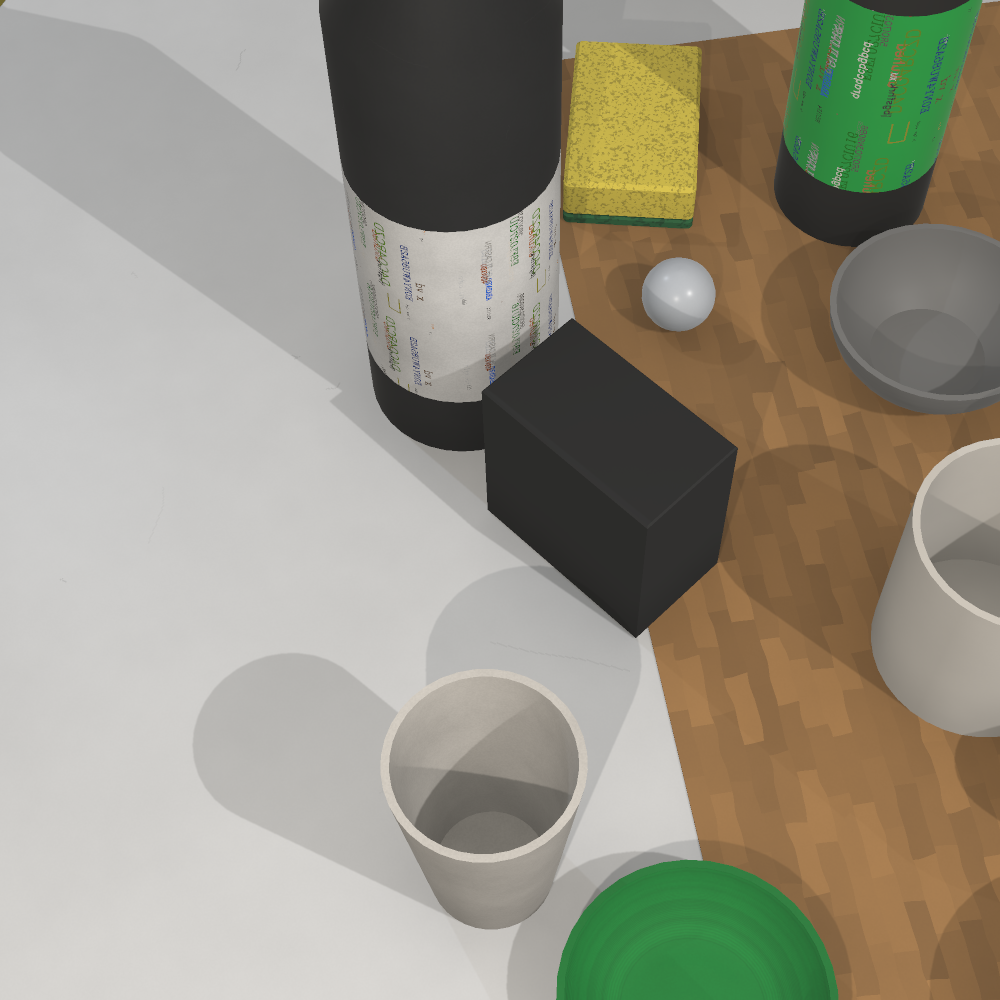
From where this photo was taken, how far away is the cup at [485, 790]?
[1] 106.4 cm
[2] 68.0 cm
[2]
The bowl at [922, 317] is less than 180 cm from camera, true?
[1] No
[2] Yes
[2]
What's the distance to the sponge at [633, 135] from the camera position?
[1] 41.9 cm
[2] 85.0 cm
[2]
